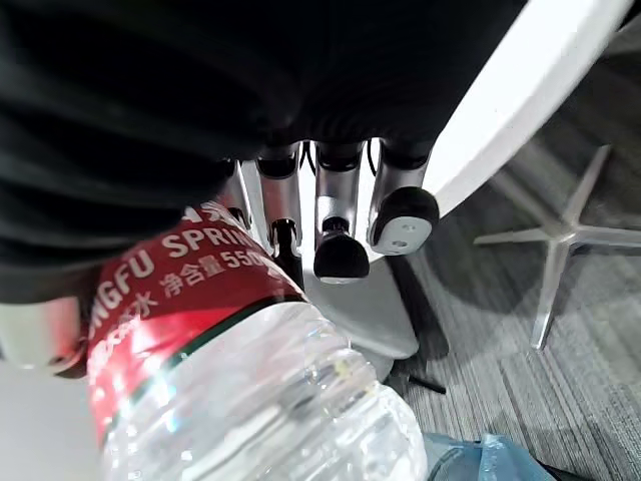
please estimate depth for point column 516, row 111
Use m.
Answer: About 0.195m.
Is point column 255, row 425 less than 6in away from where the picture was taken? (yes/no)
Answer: Yes.
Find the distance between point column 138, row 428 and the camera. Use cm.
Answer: About 6.9cm.
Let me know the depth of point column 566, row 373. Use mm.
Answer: About 555mm.
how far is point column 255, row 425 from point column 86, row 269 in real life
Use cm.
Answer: About 5.4cm.
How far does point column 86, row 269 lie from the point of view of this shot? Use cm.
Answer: About 7.3cm.
